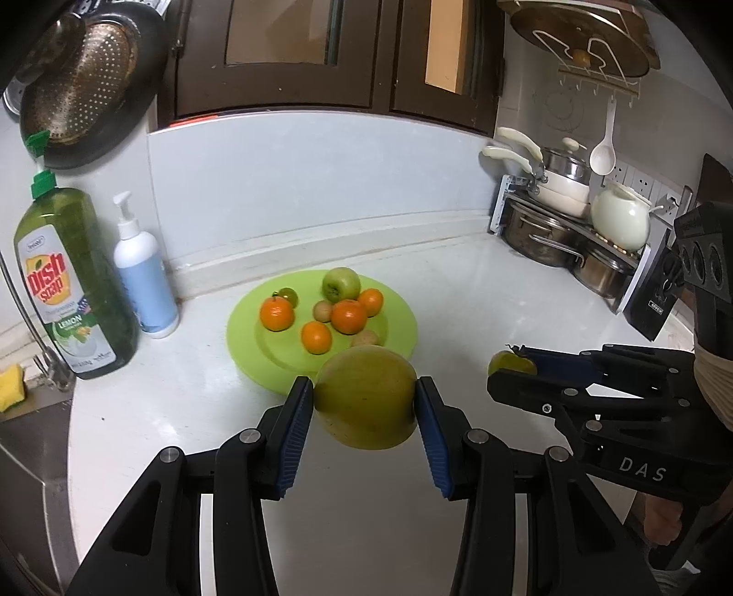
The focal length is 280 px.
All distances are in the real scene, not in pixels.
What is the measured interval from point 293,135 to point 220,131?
105mm

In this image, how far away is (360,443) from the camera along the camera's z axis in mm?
108

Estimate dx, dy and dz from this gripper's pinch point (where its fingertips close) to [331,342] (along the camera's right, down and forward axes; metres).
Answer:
(-0.034, -0.002, 0.169)

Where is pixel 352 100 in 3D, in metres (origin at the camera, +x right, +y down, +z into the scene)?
(-0.020, -0.373, 0.396)

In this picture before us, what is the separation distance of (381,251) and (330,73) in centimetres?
34.9

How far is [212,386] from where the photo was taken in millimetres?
256

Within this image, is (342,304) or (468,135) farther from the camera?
(468,135)

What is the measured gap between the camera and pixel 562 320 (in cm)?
39.7

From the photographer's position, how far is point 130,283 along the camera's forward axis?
9.32 inches

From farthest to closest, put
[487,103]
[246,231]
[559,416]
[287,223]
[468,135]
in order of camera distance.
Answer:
[487,103] → [468,135] → [287,223] → [246,231] → [559,416]

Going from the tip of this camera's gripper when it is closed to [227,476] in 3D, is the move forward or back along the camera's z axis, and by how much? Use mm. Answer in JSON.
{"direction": "back", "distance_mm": 73}

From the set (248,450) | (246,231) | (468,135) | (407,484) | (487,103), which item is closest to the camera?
(248,450)

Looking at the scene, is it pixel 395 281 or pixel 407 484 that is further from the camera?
pixel 395 281

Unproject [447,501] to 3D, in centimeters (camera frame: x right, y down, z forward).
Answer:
(6.9, 15.5, 18.4)

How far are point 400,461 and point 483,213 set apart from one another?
0.65m

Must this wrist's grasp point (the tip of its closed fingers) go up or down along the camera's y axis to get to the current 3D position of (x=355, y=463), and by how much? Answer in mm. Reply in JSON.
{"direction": "down", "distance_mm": 92}

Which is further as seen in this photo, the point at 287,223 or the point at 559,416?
the point at 287,223

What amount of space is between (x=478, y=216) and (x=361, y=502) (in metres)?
0.67

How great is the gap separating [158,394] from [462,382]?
334 millimetres

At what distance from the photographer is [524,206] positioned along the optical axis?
548mm

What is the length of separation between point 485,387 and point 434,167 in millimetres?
427

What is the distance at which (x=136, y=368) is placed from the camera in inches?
9.99

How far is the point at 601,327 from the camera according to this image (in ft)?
1.29

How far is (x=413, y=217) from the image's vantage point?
1.767 ft

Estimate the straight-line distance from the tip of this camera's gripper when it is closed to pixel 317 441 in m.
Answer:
0.13

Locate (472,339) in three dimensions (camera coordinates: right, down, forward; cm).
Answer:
(14.2, 3.6, 34.6)

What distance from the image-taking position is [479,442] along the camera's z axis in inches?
2.84
